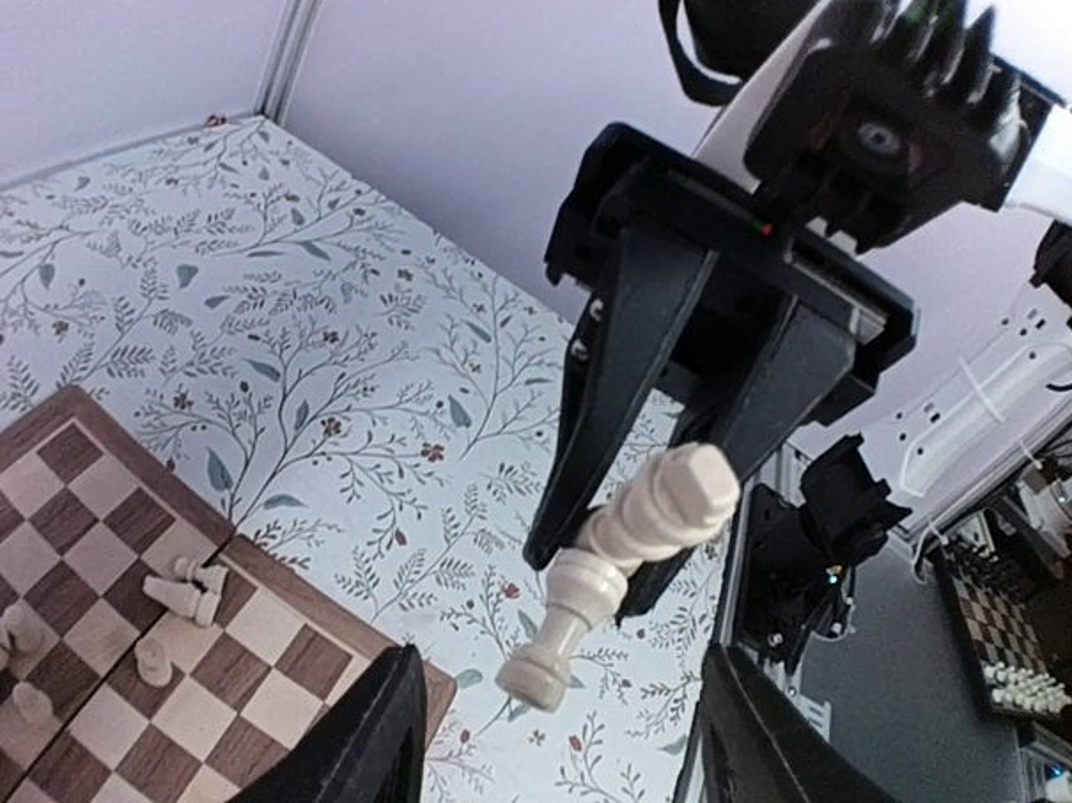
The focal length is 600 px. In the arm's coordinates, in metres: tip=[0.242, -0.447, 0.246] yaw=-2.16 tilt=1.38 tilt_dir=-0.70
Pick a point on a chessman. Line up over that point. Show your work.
Chessman: pixel (675, 506)
Where the gripper would land: (537, 694)
Offset right in the image: about 0.003 m
Offset up in the image: about 0.017 m
Image right, in the arm's axes = (cos(yaw), sin(yaw)) = (cos(-2.16), sin(-2.16)) = (-0.556, -0.831)
Image up, in the arm's axes = (-sin(yaw), cos(yaw)) = (0.831, -0.556)
Move = offset right * image right + offset up * image up = 0.003 * (-0.556, -0.831) + 0.017 * (0.831, -0.556) = (0.012, -0.012) m
New position = tip + move = (0.242, -0.447) + (0.012, -0.012) = (0.254, -0.459) m
Length of the move = sqrt(0.012^2 + (-0.012)^2) = 0.017 m
Lined up to begin with (within 0.02 m)? 0.017 < 0.02, so yes
